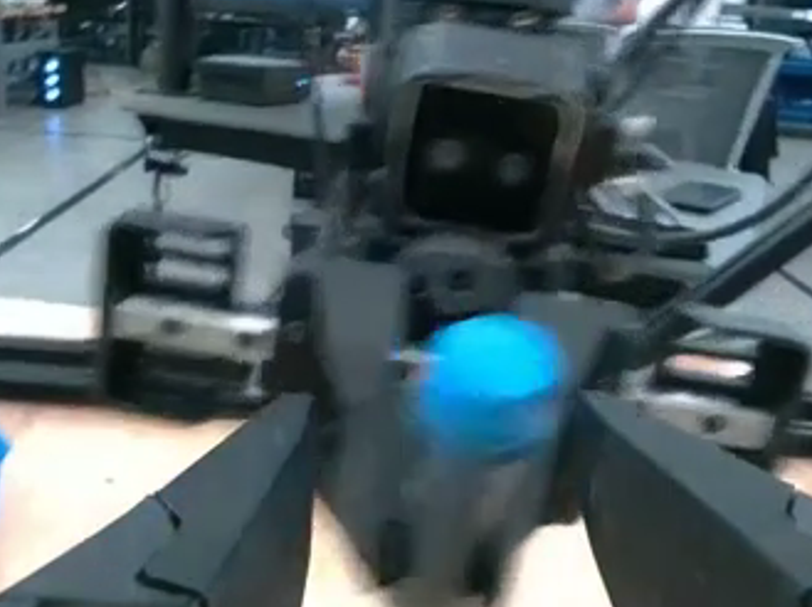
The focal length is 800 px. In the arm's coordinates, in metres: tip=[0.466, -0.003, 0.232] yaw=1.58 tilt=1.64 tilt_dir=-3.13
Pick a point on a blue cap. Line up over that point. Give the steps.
Blue cap: pixel (499, 366)
Going straight down, the gripper lands at: (440, 418)
Offset right in the image ≈ 0.007 m
Offset up in the image ≈ -0.001 m
Image right, in the arm's axes = (cos(yaw), sin(yaw)) = (cos(1.58), sin(1.58)) = (-0.009, 1.000)
Image up, in the arm's axes = (-sin(yaw), cos(yaw)) = (-1.000, -0.009)
Move = offset right · image right + offset up · image up = 0.007 · (-0.009, 1.000) + (-0.001) · (-1.000, -0.009) = (0.001, 0.007) m
New position = tip + move = (0.466, -0.003) + (0.001, 0.007) = (0.467, 0.004) m
Length of the move = √(0.001² + 0.007²) = 0.007 m
Lined up before moving (within 0.02 m)? 0.007 < 0.02, so yes
